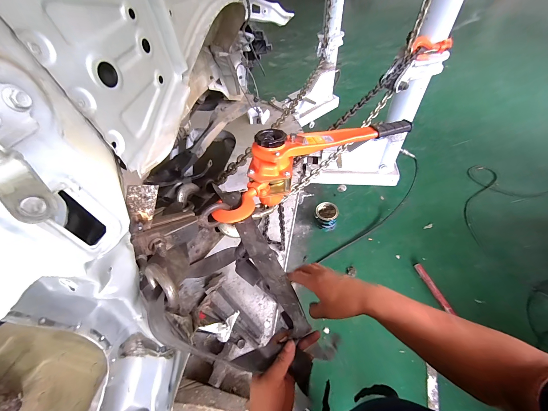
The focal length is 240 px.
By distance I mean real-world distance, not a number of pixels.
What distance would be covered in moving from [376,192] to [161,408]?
1.858 meters

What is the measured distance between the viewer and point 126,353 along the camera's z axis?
1.488 feet

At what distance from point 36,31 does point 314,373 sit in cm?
154.8

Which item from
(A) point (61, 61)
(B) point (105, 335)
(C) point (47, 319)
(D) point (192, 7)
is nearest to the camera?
(A) point (61, 61)

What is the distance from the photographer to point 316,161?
1581mm

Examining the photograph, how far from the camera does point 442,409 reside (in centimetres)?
110.0

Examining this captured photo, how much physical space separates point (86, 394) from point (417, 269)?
5.397 ft

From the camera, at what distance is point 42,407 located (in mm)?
562

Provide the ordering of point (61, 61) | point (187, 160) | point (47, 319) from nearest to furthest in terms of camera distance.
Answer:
point (61, 61), point (47, 319), point (187, 160)

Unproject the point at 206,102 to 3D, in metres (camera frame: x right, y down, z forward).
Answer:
(-0.349, -0.530, 1.232)

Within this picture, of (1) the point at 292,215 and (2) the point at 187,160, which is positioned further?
(1) the point at 292,215

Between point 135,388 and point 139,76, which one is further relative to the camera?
point 135,388

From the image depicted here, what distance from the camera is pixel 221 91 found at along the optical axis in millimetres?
1150

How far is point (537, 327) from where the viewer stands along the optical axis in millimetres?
1339

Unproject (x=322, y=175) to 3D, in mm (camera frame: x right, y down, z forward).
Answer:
(332, -207, 1633)

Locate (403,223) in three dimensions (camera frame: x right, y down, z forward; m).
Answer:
(0.960, 0.136, 1.767)

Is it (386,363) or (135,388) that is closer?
(135,388)

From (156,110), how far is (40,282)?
0.932 ft

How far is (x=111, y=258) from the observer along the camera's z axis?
0.316 m

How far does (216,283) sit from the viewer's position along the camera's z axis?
40.25 inches

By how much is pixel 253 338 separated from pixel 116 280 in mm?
724

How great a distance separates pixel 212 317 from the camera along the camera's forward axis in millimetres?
981

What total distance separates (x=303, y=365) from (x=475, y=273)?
5.296 ft
